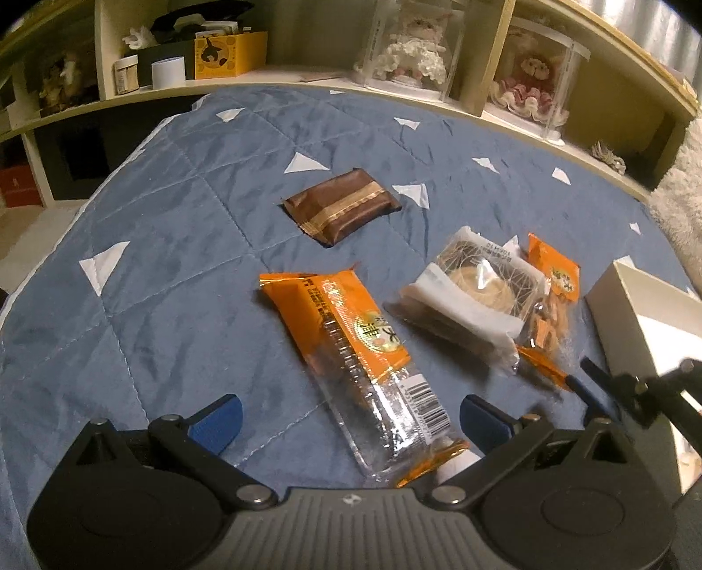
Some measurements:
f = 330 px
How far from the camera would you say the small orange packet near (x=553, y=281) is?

21.8 centimeters

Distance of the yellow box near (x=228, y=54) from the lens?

46.4 centimeters

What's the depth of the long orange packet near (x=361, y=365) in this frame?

14.3 centimeters

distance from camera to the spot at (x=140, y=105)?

47.9 centimeters

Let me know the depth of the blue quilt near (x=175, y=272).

17.9 centimeters

